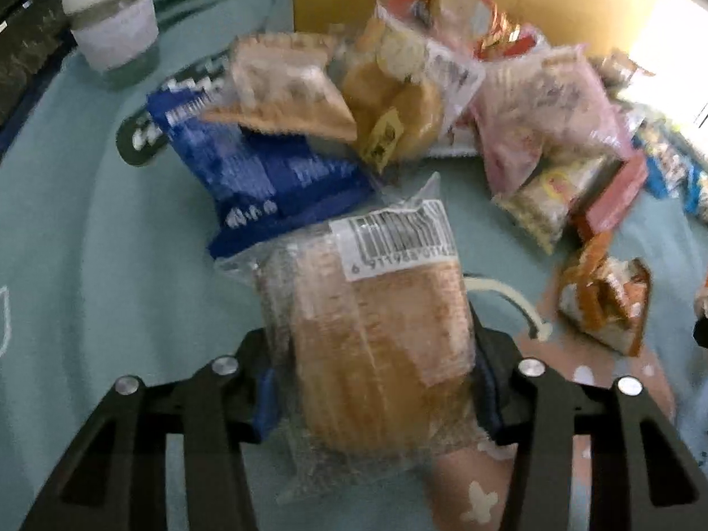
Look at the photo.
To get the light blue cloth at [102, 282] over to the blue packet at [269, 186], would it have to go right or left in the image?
right
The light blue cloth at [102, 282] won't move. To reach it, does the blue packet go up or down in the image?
down
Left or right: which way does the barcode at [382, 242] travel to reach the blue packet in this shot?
left
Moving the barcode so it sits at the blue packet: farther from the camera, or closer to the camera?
farther
